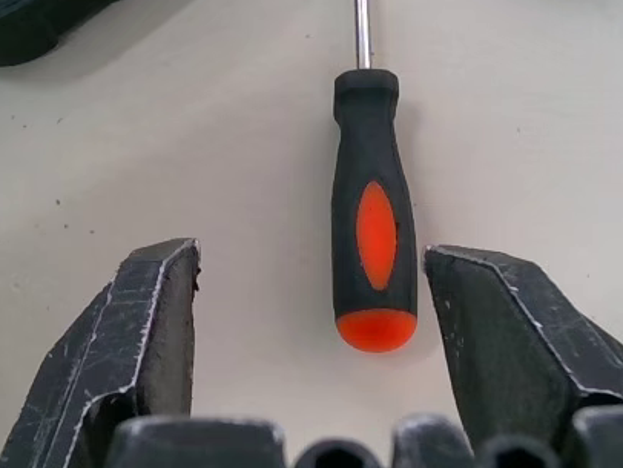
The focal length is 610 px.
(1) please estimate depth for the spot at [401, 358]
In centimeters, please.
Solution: It's 18.0 centimeters away.
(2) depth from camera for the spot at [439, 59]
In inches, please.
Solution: The camera is 8.6 inches from the spot at [439, 59].
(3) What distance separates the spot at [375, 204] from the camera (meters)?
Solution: Somewhere near 0.179 meters.
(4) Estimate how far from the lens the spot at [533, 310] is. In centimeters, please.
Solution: Looks like 7.5 centimeters.
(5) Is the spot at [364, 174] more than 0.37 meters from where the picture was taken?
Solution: no
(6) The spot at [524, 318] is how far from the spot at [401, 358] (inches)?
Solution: ~4.3 inches
